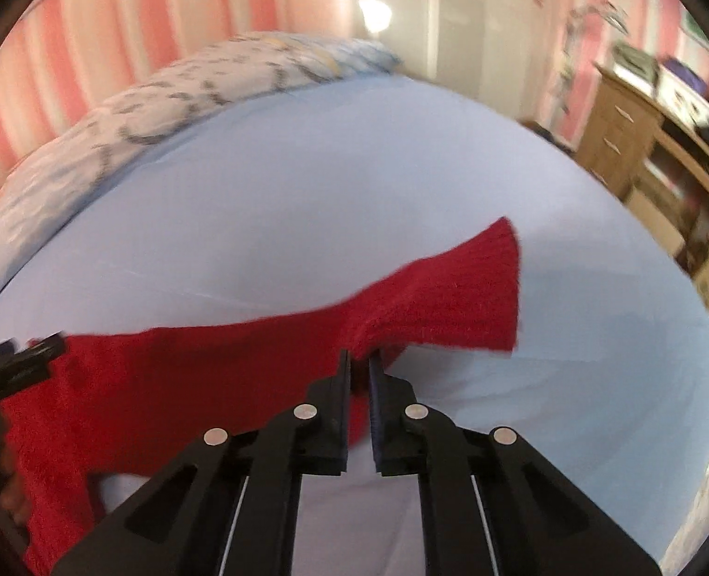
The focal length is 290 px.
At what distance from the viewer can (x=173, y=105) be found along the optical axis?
0.41m

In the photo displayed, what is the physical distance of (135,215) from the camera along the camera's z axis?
331 millimetres

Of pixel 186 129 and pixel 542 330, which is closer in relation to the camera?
pixel 542 330

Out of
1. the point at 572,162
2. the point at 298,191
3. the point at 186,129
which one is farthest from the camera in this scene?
the point at 186,129

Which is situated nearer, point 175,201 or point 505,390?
point 505,390

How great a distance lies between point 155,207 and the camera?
1.094ft

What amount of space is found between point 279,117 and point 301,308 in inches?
16.15

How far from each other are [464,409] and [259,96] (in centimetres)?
65.2

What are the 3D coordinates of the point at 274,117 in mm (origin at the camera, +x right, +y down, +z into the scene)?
(-149, -315, 450)

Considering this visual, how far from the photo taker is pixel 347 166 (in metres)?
0.34

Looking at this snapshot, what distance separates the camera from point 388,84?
54.6 cm

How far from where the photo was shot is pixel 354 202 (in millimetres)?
296

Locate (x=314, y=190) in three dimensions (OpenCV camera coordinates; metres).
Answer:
(-0.045, -0.112, 0.313)

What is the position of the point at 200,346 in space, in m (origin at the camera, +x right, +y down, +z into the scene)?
(-0.116, 0.044, 0.192)

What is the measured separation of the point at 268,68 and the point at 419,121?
373mm

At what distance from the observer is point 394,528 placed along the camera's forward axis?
0.423 feet

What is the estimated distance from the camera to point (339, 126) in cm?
40.9

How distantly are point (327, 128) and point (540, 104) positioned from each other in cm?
213.7

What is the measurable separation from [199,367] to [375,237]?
0.19 m

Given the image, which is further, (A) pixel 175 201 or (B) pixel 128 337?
(A) pixel 175 201

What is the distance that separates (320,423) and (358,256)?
0.617 ft

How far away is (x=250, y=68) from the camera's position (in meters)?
0.47

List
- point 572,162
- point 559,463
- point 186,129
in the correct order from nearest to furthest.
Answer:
point 559,463 → point 572,162 → point 186,129
